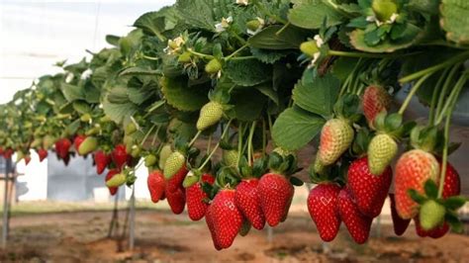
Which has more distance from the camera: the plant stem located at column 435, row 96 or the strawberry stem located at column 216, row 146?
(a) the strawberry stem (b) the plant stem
a
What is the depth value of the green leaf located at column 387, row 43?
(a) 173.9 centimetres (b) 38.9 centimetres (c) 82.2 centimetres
c
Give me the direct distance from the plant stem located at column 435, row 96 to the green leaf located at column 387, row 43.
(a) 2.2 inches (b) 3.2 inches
a
